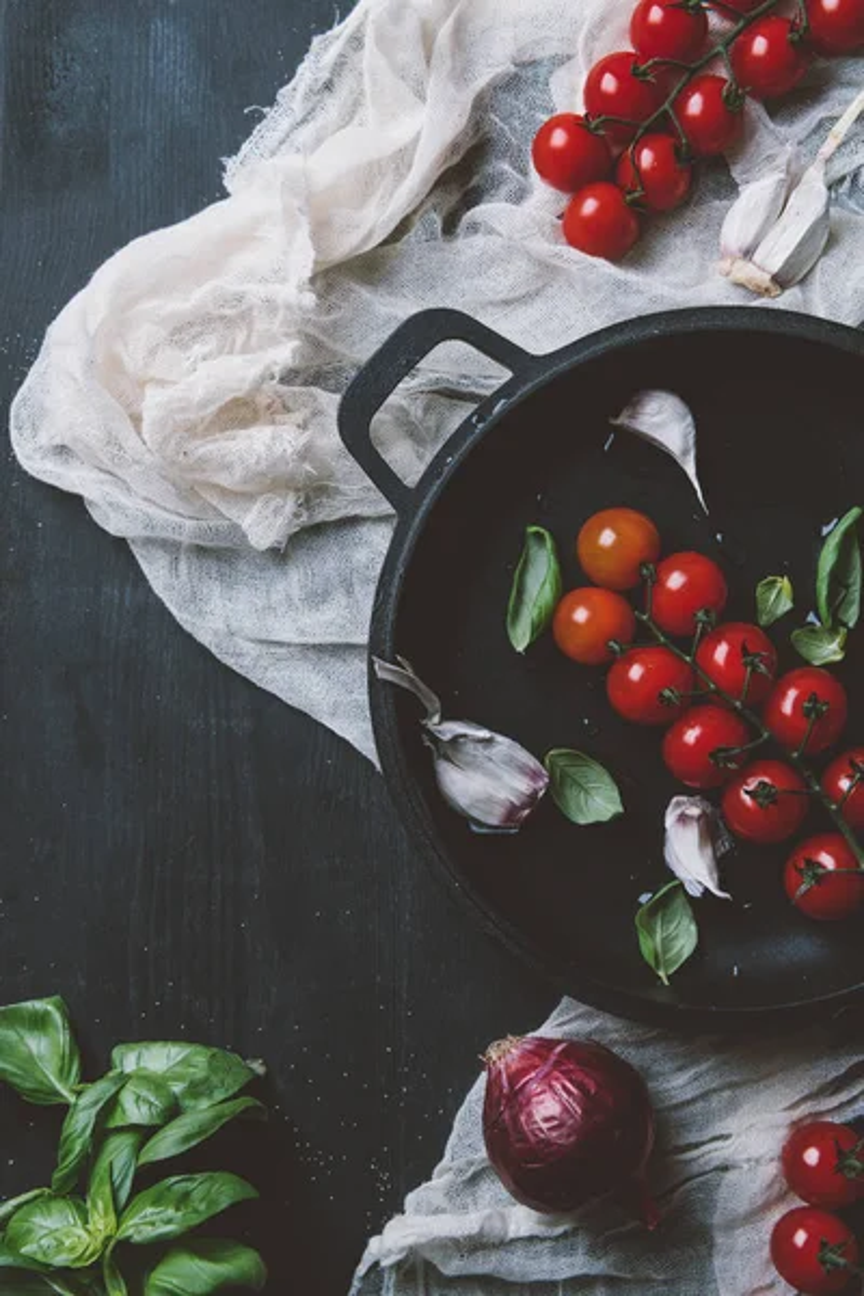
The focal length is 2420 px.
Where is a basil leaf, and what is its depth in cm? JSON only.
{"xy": [186, 1070], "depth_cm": 76.3}
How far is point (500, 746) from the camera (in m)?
0.757
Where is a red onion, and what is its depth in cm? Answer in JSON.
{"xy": [567, 1124], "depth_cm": 74.0}
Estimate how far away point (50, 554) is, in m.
0.802
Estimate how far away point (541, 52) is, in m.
0.794
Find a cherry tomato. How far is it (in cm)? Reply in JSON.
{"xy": [621, 93], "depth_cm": 77.3}
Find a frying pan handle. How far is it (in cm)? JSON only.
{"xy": [398, 370], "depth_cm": 75.1}
